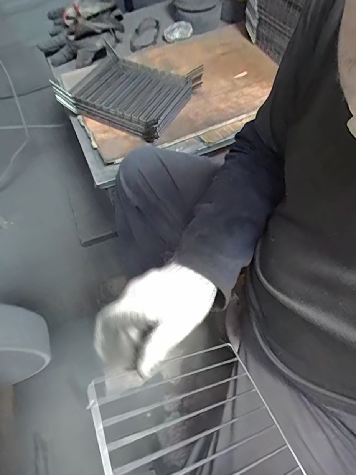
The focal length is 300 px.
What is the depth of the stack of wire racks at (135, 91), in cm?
74.8
